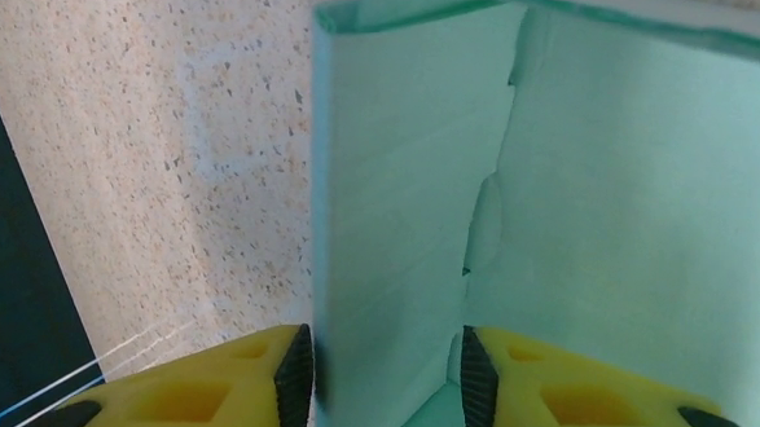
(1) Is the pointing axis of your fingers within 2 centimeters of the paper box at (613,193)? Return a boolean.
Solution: false
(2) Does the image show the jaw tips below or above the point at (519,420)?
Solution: In the image, the jaw tips are above the point at (519,420).
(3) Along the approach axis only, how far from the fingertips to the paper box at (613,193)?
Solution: About 0.3 inches, forward only.
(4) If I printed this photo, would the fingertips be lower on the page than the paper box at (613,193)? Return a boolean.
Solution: True.
